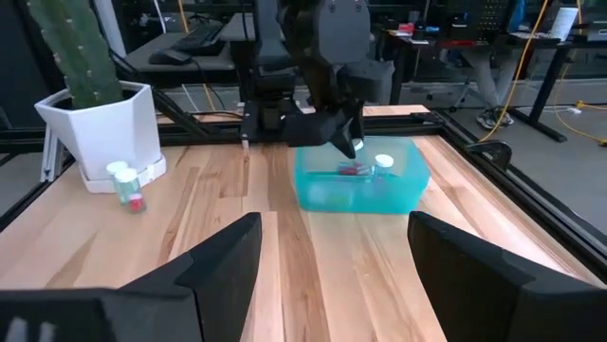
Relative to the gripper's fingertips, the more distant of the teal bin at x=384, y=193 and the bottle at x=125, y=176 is the bottle.
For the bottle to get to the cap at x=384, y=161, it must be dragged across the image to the right.
